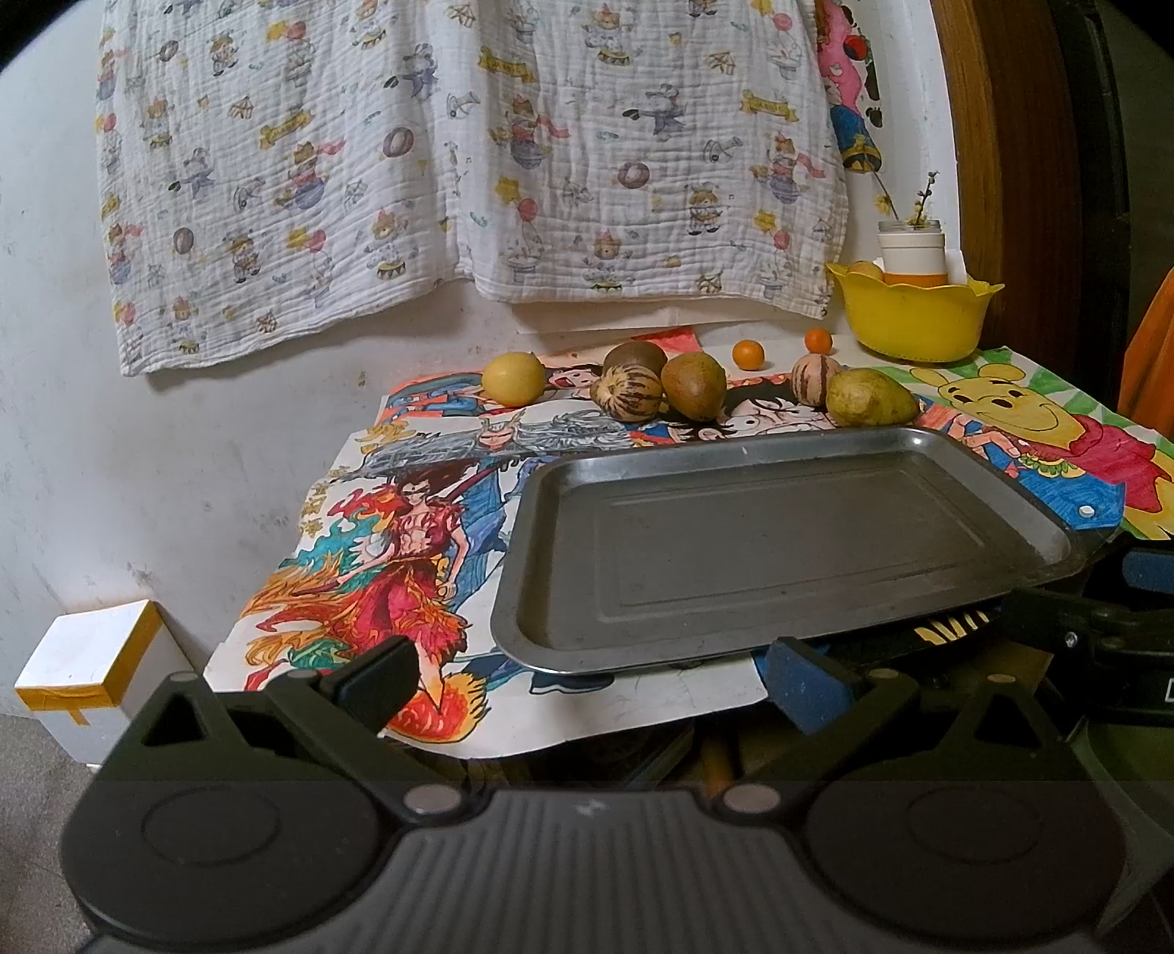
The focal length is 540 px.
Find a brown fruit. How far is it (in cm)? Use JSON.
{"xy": [694, 386], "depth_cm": 43.3}
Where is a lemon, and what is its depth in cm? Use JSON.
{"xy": [513, 378], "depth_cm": 51.6}
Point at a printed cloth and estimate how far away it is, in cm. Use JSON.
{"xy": [469, 169], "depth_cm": 47.8}
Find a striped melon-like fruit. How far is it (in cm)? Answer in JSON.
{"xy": [628, 392], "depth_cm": 43.6}
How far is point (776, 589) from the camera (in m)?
0.255
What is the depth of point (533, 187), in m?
0.511
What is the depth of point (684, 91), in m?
0.490
